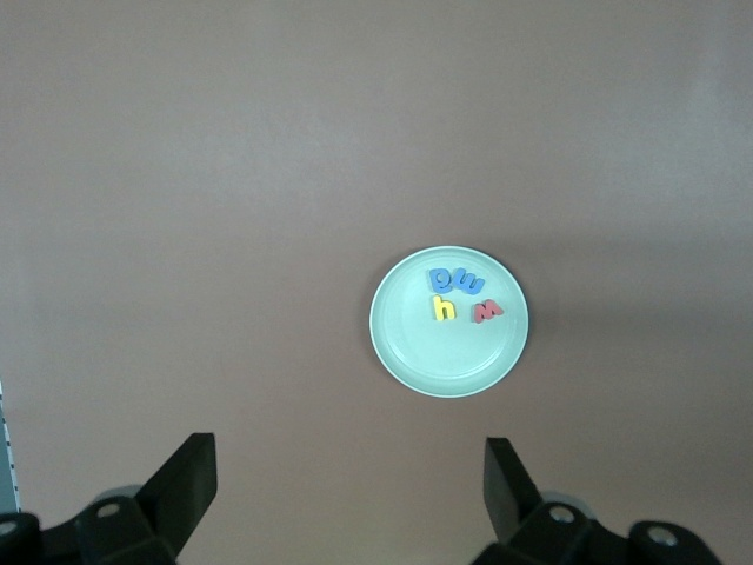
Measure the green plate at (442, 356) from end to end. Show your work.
Physical size ≈ 20.0 cm
Opposite edges: (370, 321), (527, 321)
Size in pixels = 527 − 370 = 157 px
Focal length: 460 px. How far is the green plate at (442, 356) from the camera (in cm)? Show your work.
Depth = focal length × physical size ÷ size in pixels = 460 × 20.0 ÷ 157 = 58.6 cm
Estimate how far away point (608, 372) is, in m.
0.596
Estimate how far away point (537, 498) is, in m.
0.115
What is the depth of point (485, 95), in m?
0.548
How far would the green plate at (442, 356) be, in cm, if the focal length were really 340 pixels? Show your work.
Depth = focal length × physical size ÷ size in pixels = 340 × 20.0 ÷ 157 = 43.3 cm
